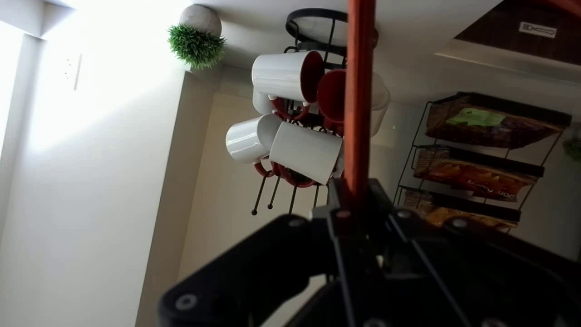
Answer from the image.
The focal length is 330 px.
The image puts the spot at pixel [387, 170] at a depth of 125.9 centimetres.
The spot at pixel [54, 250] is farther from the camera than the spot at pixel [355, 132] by 91.3 centimetres.
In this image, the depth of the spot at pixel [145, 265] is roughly 103.8 centimetres.
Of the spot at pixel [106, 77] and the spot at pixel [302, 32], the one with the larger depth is the spot at pixel [106, 77].
